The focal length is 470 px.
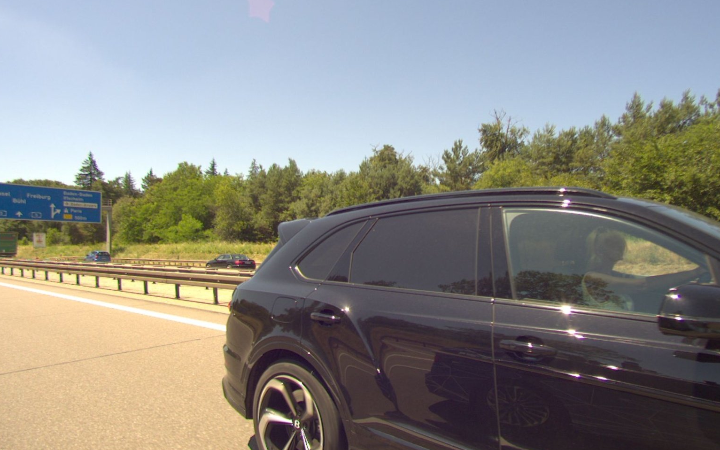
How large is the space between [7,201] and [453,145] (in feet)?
185

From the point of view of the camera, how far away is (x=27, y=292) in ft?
49.6

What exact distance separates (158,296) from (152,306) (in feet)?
8.74

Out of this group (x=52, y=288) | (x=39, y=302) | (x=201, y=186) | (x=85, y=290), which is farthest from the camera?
(x=201, y=186)

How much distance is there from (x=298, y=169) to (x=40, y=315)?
60.4 m

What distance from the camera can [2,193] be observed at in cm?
5997

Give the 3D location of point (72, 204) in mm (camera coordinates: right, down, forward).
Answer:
(-40056, -2732, 65857)

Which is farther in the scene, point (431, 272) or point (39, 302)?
point (39, 302)

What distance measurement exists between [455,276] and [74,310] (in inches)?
407

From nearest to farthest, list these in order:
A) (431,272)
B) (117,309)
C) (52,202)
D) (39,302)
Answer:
(431,272) < (117,309) < (39,302) < (52,202)

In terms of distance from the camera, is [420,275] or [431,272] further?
[431,272]

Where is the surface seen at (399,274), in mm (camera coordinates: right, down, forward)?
(284, 342, 3301)

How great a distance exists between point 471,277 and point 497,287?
1.03ft

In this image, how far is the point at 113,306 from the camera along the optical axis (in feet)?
36.7

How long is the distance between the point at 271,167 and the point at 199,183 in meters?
11.8

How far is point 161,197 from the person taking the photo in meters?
79.3

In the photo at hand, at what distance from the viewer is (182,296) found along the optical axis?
13.5 metres

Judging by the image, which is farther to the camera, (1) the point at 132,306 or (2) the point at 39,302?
(2) the point at 39,302

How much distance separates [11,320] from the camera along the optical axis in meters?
9.41

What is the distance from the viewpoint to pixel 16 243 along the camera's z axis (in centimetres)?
6294

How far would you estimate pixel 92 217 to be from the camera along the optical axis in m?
67.7

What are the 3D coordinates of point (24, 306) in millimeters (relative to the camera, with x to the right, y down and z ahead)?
(-8175, 1942, 11462)

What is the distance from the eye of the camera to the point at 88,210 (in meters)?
67.4
